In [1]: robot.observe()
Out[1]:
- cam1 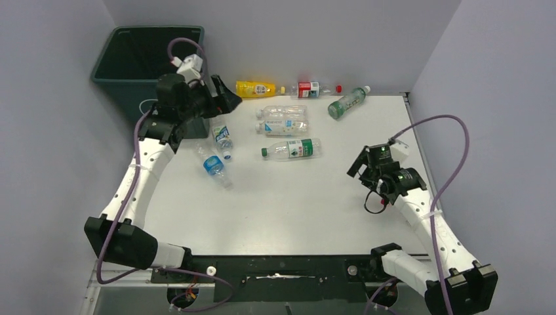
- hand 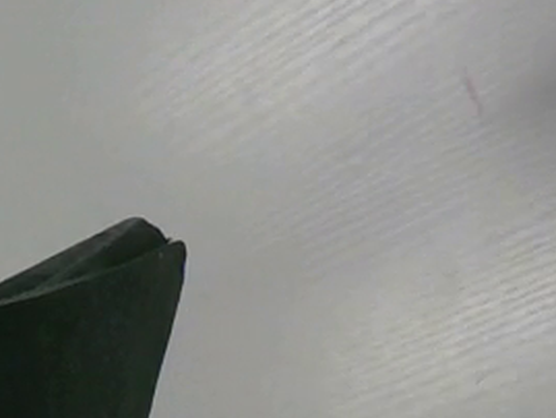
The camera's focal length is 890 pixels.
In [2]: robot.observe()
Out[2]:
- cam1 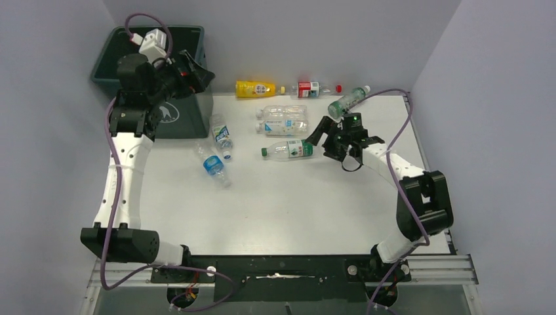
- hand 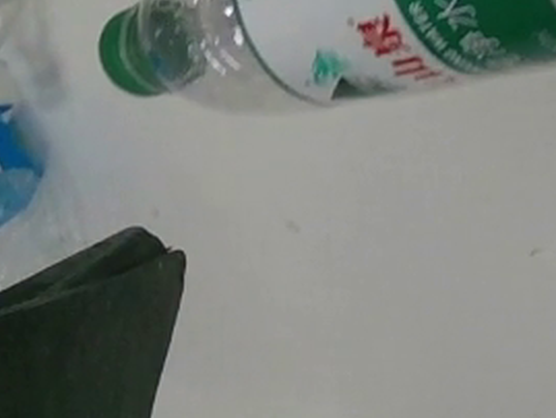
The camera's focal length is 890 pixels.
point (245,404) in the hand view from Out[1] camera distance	33.7 cm
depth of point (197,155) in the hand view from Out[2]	37.6 cm
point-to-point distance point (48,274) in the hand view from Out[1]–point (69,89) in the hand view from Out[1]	20.9 cm
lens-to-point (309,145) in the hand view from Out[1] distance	30.1 cm
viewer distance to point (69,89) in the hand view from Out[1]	32.9 cm
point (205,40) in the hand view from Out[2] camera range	25.6 cm
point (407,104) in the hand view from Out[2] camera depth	28.2 cm
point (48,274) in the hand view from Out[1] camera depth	13.0 cm
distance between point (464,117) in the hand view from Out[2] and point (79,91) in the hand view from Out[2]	22.2 cm
